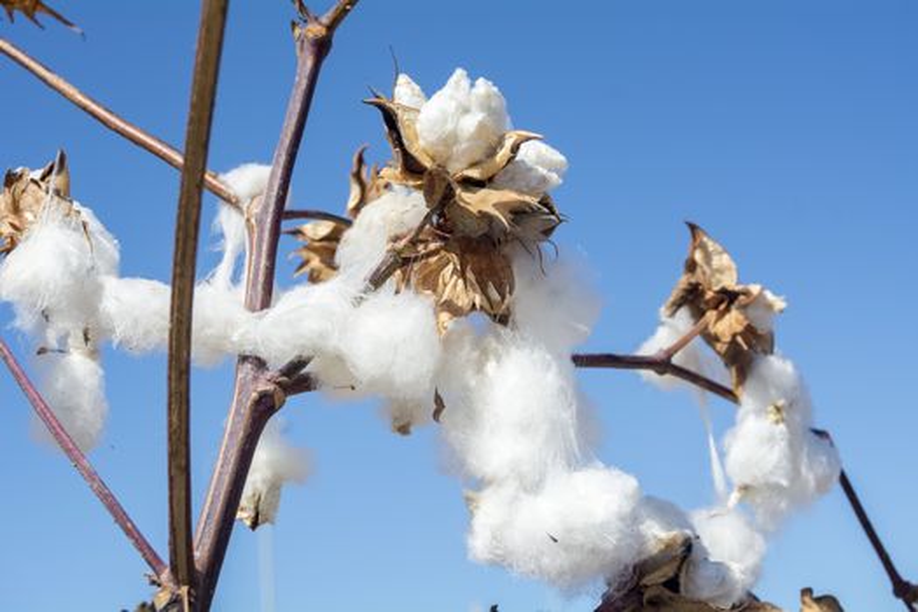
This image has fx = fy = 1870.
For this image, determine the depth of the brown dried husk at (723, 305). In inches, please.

about 22.6 inches

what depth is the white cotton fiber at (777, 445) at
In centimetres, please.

about 56.0 centimetres

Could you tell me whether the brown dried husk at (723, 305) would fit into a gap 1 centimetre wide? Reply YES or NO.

NO

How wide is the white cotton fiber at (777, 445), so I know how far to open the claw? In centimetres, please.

about 3.1 centimetres

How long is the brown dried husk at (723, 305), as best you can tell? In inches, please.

about 1.9 inches

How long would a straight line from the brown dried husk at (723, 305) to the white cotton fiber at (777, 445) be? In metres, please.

about 0.046 metres

